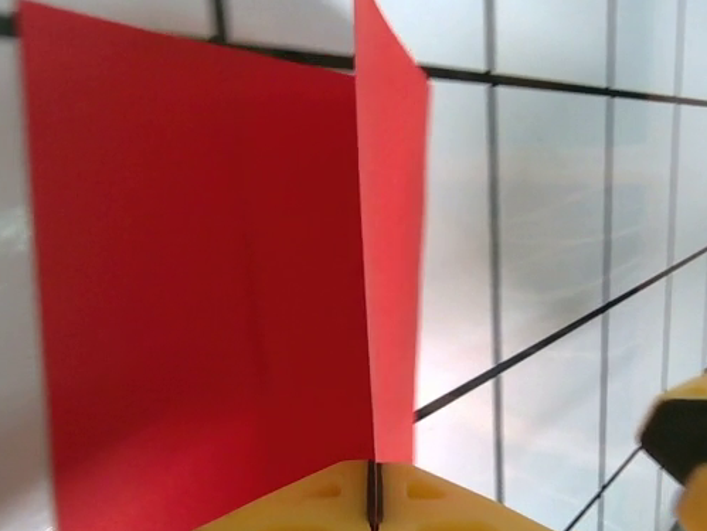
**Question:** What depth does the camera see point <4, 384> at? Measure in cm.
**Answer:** 9.1

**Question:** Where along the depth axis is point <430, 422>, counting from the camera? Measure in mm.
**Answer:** 174

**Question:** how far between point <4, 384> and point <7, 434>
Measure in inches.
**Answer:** 0.3

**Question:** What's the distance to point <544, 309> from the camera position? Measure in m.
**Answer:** 0.223

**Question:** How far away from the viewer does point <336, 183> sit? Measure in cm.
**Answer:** 13.8

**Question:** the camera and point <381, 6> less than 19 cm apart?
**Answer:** Yes.

